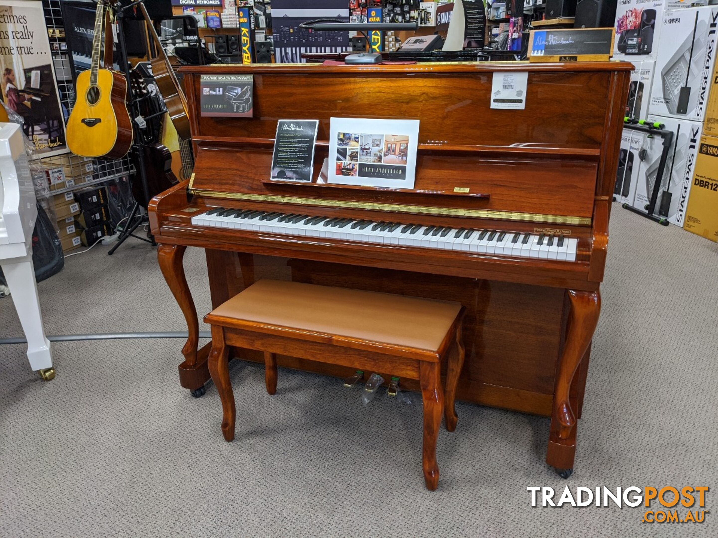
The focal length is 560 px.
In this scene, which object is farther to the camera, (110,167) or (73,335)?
(110,167)

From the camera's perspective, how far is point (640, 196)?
4.79 meters

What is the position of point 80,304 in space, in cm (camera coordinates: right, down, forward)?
(-155, 20, 312)

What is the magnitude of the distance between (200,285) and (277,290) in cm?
159

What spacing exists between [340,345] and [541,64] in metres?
1.02

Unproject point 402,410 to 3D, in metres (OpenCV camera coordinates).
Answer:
(0.16, 0.53, 2.11)

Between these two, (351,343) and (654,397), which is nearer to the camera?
(351,343)

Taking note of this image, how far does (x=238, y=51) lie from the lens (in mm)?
4469

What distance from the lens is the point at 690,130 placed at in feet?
13.8

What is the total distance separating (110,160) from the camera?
4.11 meters

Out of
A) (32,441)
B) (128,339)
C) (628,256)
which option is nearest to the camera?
(32,441)

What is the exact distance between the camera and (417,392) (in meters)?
2.16

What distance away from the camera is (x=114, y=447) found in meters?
1.95

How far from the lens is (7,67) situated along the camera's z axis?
11.0ft

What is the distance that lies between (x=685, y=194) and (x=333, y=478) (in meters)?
3.79

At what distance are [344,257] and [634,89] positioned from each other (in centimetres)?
424

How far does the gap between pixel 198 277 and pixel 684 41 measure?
3942 millimetres

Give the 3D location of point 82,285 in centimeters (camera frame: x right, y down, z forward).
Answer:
(-167, 10, 338)

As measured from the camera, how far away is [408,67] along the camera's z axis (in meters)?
1.78

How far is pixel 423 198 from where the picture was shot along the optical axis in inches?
71.2

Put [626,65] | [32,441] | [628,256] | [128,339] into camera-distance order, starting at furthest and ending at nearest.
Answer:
1. [628,256]
2. [128,339]
3. [32,441]
4. [626,65]

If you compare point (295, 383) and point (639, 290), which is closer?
point (295, 383)

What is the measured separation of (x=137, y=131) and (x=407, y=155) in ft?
8.30
